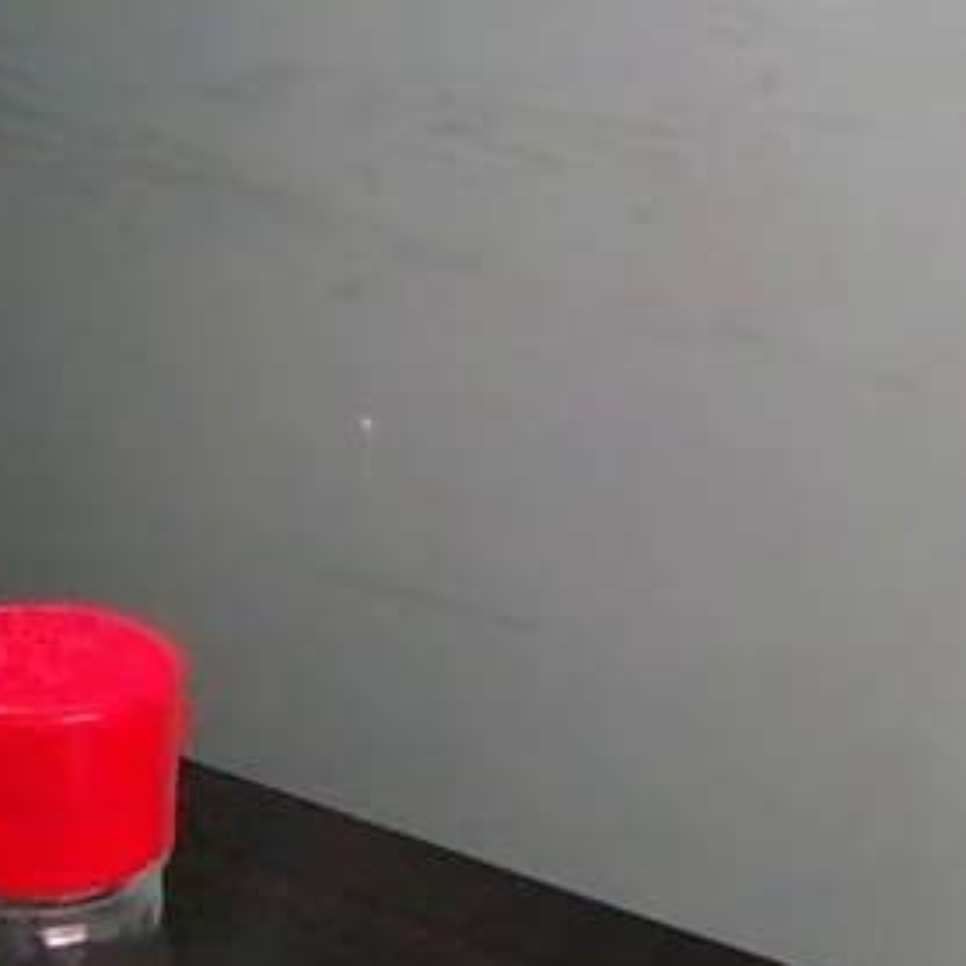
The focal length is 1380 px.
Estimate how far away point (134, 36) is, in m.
0.719
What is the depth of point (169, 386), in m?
0.776
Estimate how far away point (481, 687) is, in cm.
77.5
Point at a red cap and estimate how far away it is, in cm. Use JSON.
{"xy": [43, 712], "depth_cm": 14.0}
